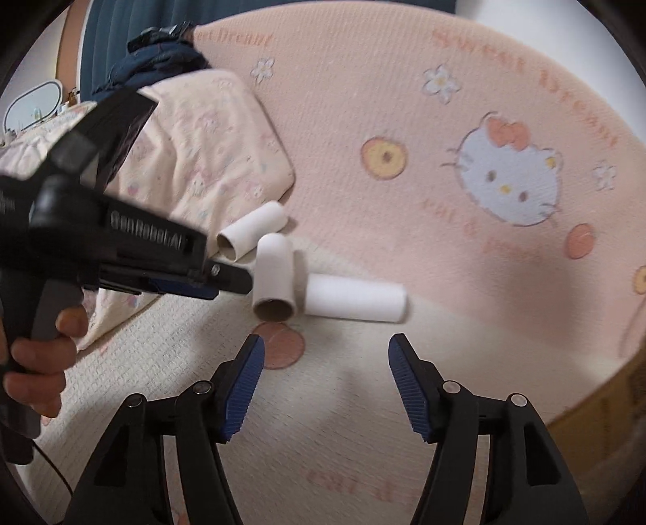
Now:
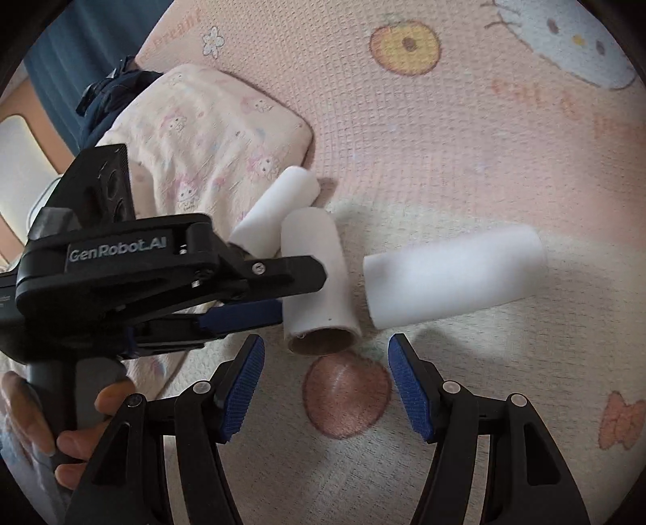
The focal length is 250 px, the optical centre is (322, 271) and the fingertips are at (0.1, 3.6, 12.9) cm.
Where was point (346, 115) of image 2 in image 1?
[323, 182]
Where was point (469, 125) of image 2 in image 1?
[396, 221]
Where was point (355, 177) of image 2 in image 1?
[311, 225]
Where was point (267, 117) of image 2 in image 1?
[272, 157]
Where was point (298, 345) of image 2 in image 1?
[257, 308]
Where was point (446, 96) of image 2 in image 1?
[390, 198]
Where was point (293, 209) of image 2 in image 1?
[268, 230]
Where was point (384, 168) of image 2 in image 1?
[331, 228]
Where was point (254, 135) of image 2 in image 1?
[258, 165]
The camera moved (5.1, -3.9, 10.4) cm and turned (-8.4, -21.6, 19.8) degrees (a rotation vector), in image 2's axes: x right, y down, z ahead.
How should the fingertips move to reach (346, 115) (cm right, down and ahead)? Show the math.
Match in image 1: (323, 182)
Lens distortion: too large to triangulate
Depth by eye: about 23.1 cm
Right of the camera: about 2.5 cm
Down from the camera: about -16.9 cm
Offset = (right, down, depth) - fingertips = (2.5, -16.9, 23.1) - (0.1, 3.6, 12.9) = (2.4, -20.5, 10.2) cm
Between the fingers? no
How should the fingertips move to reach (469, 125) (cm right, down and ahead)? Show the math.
Match in image 1: (396, 221)
Lens distortion: too large to triangulate
Depth by eye: about 16.5 cm
Right of the camera: about 13.0 cm
Down from the camera: about -13.0 cm
Offset = (right, down, depth) - fingertips = (13.0, -13.0, 16.5) - (0.1, 3.6, 12.9) = (12.9, -16.6, 3.6) cm
Between the fingers? no
